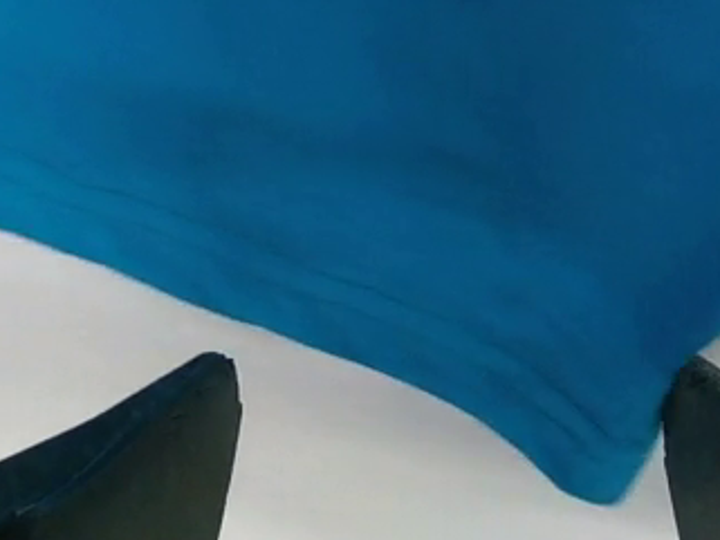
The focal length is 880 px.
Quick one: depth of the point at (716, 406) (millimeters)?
112
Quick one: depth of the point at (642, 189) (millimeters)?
123
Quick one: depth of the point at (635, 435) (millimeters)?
160
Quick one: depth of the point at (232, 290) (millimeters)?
169
